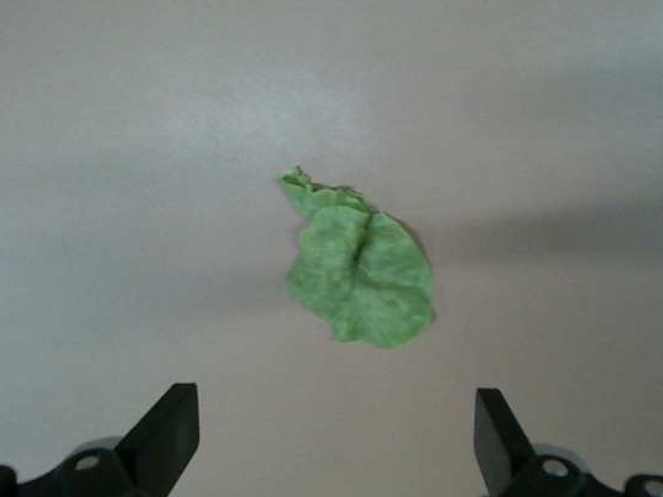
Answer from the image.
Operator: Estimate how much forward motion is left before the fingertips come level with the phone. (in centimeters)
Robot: not in view
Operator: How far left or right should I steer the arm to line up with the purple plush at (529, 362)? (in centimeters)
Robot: can't see any purple plush
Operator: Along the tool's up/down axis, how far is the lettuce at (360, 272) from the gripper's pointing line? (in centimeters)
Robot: up: 1.9 cm
